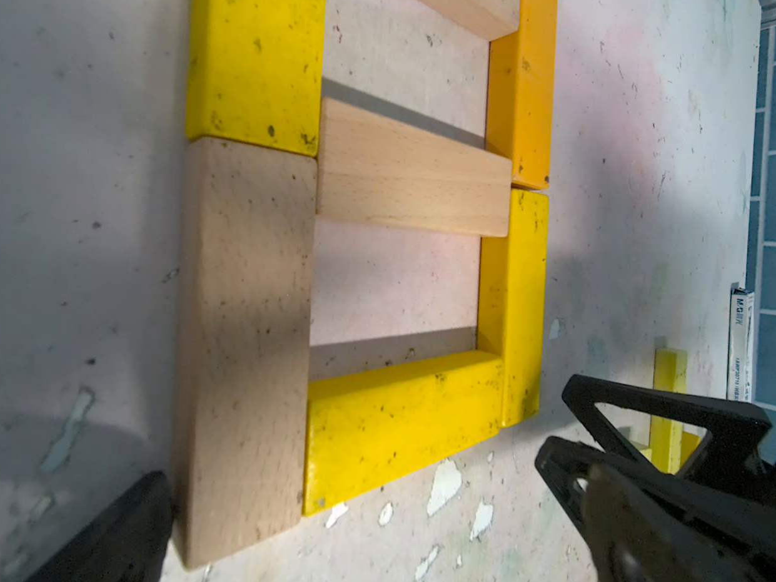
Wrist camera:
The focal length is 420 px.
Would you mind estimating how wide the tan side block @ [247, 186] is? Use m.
About 0.031 metres
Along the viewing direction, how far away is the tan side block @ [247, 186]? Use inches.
About 3.8 inches
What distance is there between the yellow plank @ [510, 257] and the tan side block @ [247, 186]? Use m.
About 0.112 metres
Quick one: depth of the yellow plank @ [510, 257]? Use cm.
About 16.9 centimetres
